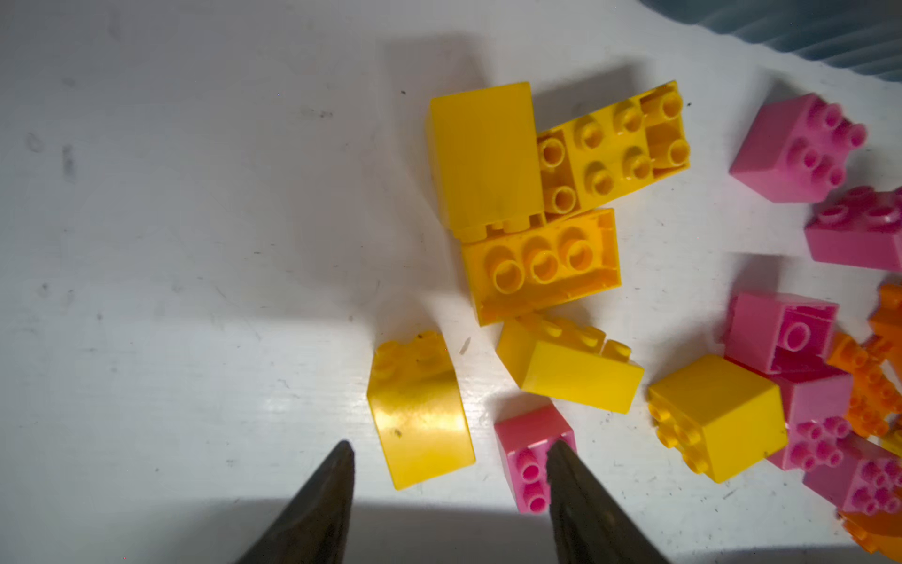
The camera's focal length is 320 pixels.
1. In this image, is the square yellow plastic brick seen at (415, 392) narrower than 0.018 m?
no
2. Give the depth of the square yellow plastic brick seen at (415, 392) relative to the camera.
about 0.111 m
